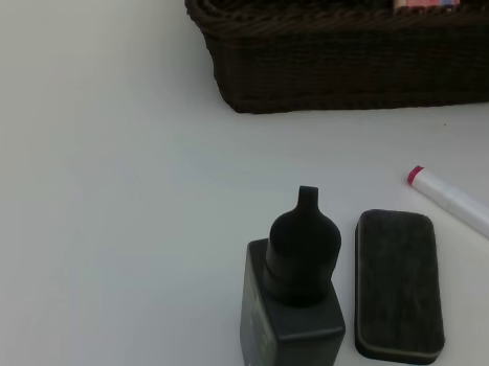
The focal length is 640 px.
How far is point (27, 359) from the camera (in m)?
0.408
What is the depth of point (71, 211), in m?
0.478
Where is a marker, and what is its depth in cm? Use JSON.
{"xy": [466, 207], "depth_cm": 45.5}
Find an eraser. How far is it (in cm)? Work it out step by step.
Pixel: (398, 284)
Edges: (355, 287), (439, 287)
Apparent size = 439 - 355 = 84 px
Real size: about 5.2 cm
Distance = focal length * real size / apparent size = 640 * 5.2 / 84 = 39.6 cm
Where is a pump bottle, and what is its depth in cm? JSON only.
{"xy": [293, 324], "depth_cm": 29.7}
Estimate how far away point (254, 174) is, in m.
0.496
